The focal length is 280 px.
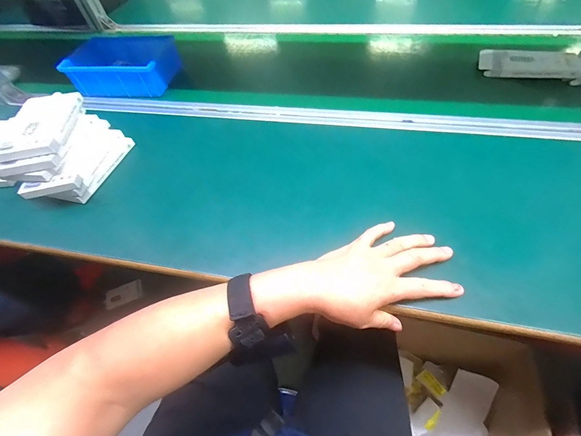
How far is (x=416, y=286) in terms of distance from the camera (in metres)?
0.289

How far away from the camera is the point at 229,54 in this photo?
666mm

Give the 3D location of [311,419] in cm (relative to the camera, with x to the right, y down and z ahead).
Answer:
(3.0, 29.3, 40.5)

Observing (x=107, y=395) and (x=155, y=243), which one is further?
(x=155, y=243)

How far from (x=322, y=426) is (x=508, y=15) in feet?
4.901

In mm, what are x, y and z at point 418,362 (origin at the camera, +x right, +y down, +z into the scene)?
(389, 439, 850)

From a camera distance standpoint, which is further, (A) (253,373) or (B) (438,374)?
(B) (438,374)

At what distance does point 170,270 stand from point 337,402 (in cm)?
30.9

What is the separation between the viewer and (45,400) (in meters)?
0.210

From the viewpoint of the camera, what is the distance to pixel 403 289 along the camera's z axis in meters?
0.285

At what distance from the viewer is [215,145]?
527 mm

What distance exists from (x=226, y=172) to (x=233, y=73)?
29.6cm

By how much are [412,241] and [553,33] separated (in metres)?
0.651

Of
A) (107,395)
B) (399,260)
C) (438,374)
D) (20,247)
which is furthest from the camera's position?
(438,374)

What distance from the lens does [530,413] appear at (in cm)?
56.9

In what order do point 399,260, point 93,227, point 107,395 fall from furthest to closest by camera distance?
point 93,227
point 399,260
point 107,395

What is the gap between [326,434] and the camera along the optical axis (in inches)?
15.11

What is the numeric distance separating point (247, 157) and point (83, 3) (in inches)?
30.59

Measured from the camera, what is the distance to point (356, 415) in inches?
15.62

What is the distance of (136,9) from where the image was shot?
92.3cm

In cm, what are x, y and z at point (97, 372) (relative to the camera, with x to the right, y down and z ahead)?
(-15.7, 12.6, 22.7)

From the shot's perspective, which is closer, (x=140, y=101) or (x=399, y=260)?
(x=399, y=260)

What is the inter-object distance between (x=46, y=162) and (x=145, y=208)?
0.166 metres
